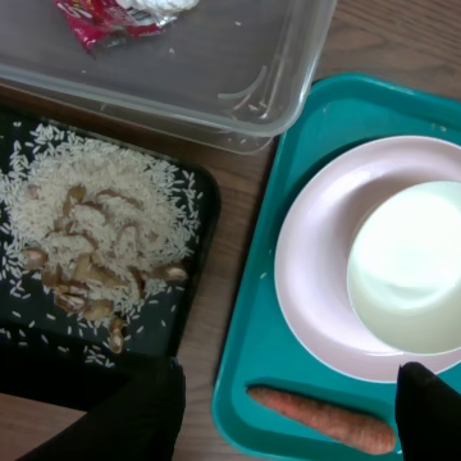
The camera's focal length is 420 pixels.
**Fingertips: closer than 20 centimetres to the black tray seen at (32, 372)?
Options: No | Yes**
No

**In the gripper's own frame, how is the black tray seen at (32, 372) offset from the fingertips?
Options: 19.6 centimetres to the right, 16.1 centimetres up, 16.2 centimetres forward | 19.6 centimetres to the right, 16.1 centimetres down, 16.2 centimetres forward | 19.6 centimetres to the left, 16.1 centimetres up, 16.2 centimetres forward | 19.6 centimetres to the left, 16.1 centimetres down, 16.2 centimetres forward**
19.6 centimetres to the left, 16.1 centimetres down, 16.2 centimetres forward

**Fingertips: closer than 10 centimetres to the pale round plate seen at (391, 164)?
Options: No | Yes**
No

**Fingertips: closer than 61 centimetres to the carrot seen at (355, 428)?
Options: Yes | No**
Yes

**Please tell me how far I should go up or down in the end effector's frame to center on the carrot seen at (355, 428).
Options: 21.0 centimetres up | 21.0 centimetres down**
21.0 centimetres down

